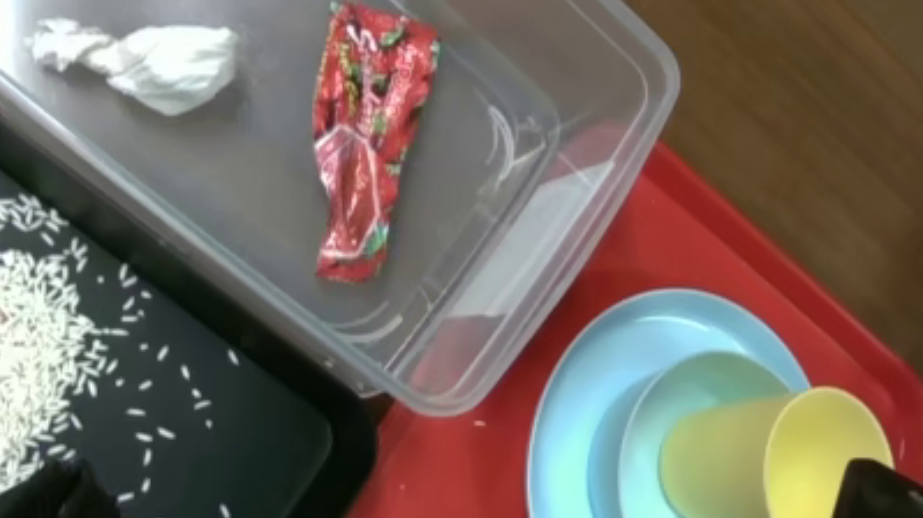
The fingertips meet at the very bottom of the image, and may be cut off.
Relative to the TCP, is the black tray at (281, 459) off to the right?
No.
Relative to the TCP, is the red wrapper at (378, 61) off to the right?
No.
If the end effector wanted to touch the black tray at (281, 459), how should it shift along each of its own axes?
Left 8.3 centimeters; down 15.5 centimeters; forward 17.4 centimeters.
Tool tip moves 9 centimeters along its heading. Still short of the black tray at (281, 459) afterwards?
Yes.
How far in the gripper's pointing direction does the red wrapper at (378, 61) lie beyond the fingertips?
28.8 centimeters.
